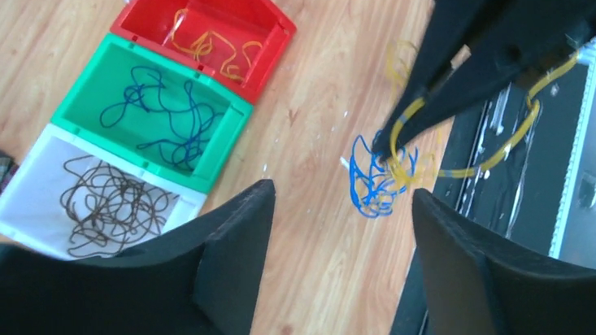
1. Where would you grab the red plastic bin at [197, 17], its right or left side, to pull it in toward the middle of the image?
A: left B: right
B
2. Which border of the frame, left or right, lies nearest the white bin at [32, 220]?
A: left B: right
A
